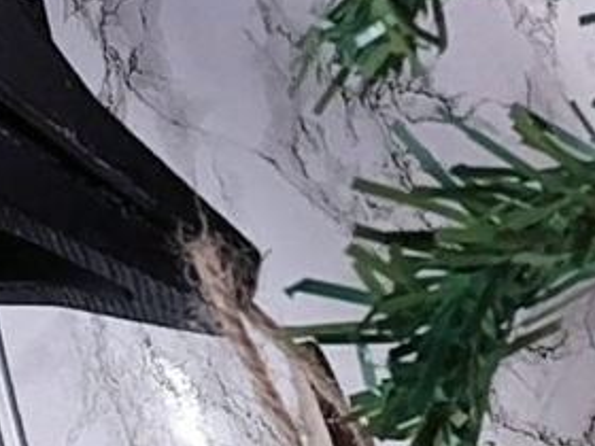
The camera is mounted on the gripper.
How far away does pixel [73, 379] sit from the point where this was shot (cm)? Format: JSON
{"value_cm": 30}
Q: distance between pixel [523, 69] and pixel [69, 389] (cm)? Format: JSON
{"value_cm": 24}
I want to know how far pixel [411, 268] is from the camera. (Unit: cm) Format: JSON
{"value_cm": 9}
Calculate the distance from pixel [593, 423] to pixel [411, 268]. (Unit: cm) Format: JSON
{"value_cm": 19}
How far away does pixel [593, 423] sit from the point where this was shot (cm)? Format: JSON
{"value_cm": 24}
